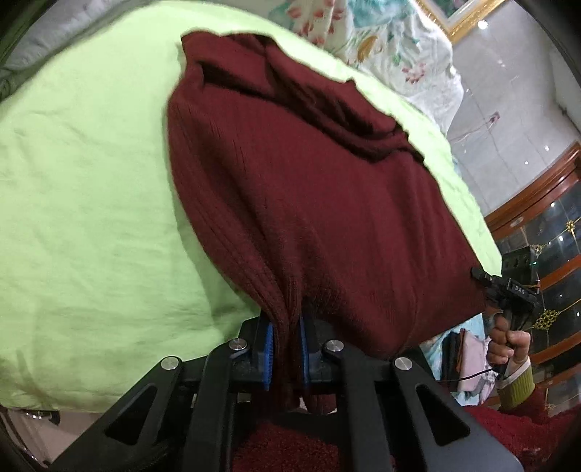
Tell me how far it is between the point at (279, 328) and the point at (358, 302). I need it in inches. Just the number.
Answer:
3.1
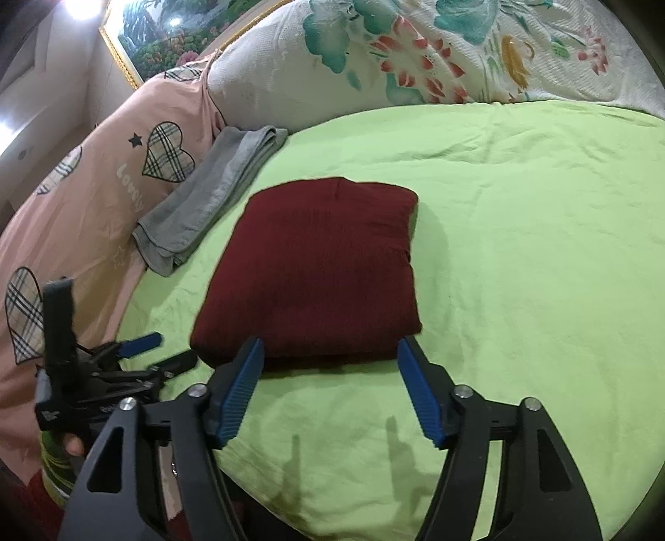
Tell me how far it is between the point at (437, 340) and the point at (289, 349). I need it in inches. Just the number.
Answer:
4.9
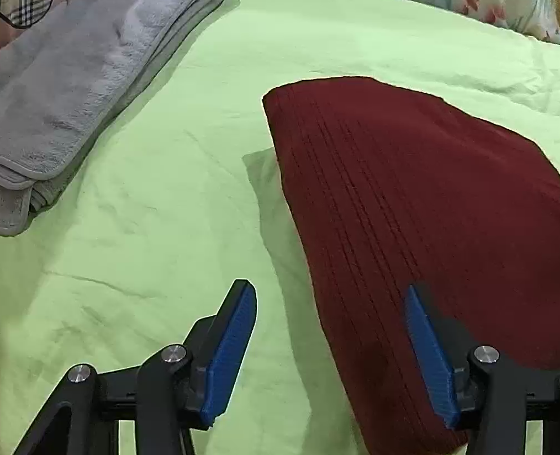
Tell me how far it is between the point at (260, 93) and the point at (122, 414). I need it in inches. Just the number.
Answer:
13.2
